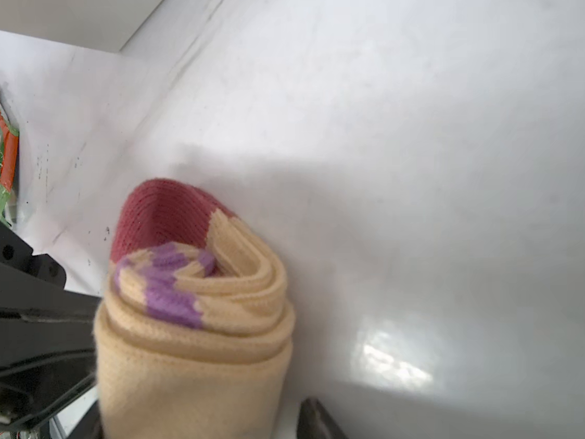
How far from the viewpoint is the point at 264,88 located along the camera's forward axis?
3.92 inches

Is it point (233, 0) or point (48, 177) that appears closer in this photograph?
point (233, 0)

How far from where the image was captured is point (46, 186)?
24.9 centimetres

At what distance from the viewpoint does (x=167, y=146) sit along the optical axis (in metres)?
0.132

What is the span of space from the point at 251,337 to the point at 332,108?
0.054m

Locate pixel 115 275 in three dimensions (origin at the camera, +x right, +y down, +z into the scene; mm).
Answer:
(-43, 13, 77)

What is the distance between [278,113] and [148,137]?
0.238ft

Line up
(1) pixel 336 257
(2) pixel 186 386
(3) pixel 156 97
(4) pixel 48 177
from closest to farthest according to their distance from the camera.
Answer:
(2) pixel 186 386
(1) pixel 336 257
(3) pixel 156 97
(4) pixel 48 177

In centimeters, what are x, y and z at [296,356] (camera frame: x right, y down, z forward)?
(0.0, 3.7, 10.4)

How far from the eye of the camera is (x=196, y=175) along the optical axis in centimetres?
12.2

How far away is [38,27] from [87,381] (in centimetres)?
13.0

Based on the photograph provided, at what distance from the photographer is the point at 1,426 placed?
0.107m

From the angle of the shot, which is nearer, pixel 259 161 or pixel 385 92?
pixel 385 92

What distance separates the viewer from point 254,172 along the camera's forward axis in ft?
0.345

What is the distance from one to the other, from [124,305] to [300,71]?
0.227 ft

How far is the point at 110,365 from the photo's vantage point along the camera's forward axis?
0.069 metres

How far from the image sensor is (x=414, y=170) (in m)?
0.080

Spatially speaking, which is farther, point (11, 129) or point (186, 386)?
point (11, 129)

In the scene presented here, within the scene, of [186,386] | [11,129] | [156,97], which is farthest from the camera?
[11,129]

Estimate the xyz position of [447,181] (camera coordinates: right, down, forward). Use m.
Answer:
(0.028, -0.007, 0.077)

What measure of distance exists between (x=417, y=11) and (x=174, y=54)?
8.6 cm

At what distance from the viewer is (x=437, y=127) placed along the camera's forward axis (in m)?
0.076

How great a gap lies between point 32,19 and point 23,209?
0.879 ft
